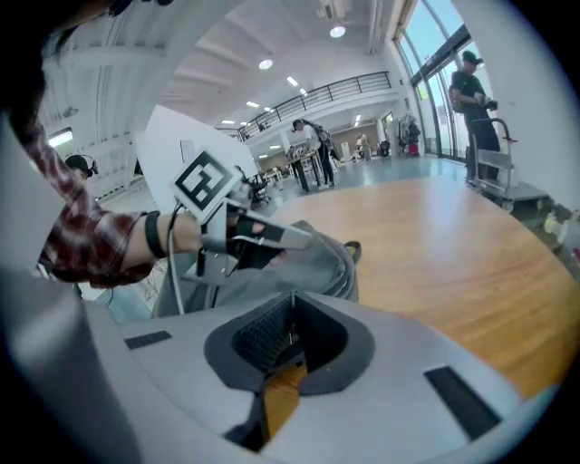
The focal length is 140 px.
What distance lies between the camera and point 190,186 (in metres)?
0.126

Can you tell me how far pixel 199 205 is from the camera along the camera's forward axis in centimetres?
12.8

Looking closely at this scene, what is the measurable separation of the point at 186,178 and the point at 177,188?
0.016 metres

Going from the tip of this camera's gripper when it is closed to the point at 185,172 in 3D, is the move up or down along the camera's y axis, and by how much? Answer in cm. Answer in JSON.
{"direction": "up", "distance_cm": 11.5}

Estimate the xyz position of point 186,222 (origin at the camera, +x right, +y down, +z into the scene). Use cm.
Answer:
(-13.8, -0.6, 15.0)

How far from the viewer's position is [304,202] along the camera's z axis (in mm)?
789

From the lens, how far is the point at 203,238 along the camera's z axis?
0.439ft

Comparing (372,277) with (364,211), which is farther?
(364,211)

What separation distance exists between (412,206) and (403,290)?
359 millimetres

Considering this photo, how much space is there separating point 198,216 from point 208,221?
13 mm

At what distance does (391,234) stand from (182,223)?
0.445 meters

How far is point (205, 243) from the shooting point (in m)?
0.136

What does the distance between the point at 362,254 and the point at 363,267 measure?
0.044 metres

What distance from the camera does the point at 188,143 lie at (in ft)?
6.199

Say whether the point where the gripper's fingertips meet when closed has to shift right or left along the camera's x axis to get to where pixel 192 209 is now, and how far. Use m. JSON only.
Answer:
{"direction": "left", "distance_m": 0.100}

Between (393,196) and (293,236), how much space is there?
556 millimetres

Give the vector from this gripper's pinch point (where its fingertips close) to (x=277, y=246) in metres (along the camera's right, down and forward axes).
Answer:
(-0.012, -0.028, 0.064)

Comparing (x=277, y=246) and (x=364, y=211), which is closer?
(x=277, y=246)

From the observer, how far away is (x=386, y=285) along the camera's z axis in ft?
0.697

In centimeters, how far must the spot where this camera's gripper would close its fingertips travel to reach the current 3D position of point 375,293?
19.7

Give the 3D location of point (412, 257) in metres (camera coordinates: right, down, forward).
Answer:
(0.257, 0.067, 0.235)

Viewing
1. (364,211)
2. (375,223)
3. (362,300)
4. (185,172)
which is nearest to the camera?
(185,172)

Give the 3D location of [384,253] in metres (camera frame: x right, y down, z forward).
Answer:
(0.211, 0.061, 0.279)

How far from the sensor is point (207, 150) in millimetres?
129

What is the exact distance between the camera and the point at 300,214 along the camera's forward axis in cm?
64.8

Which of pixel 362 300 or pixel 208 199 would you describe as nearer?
pixel 208 199

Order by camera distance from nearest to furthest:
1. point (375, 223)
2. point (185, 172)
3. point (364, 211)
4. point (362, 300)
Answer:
point (185, 172) → point (362, 300) → point (375, 223) → point (364, 211)
